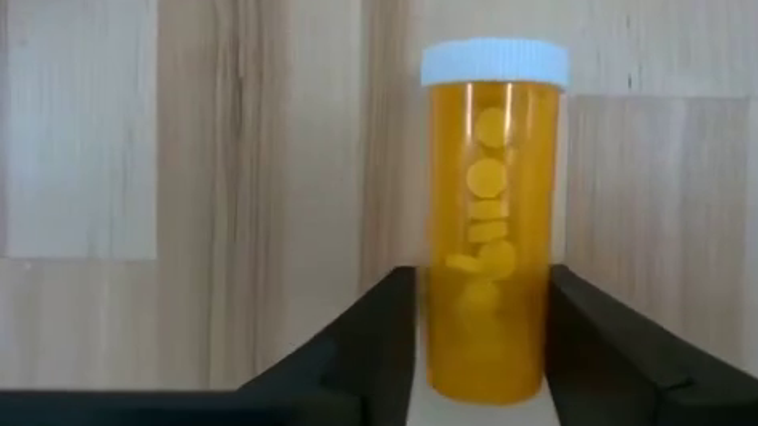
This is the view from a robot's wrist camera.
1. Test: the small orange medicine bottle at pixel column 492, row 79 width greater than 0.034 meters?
no
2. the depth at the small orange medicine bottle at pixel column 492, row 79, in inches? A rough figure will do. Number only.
3
